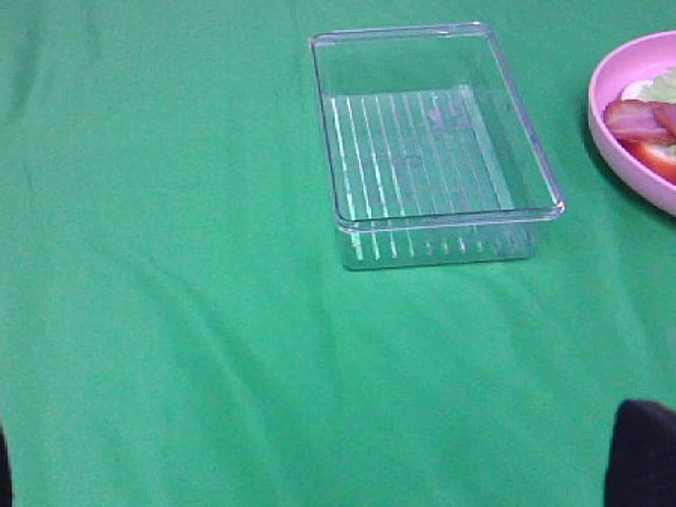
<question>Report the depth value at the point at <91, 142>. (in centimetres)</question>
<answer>53.4 cm</answer>
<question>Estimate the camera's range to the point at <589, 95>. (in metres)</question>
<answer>0.533 m</answer>
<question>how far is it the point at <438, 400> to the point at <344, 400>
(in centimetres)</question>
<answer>5.1 cm</answer>
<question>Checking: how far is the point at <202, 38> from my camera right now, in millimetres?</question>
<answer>621 mm</answer>
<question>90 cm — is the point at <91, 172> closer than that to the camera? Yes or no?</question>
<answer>yes</answer>
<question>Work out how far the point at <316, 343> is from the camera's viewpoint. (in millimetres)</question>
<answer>427 mm</answer>
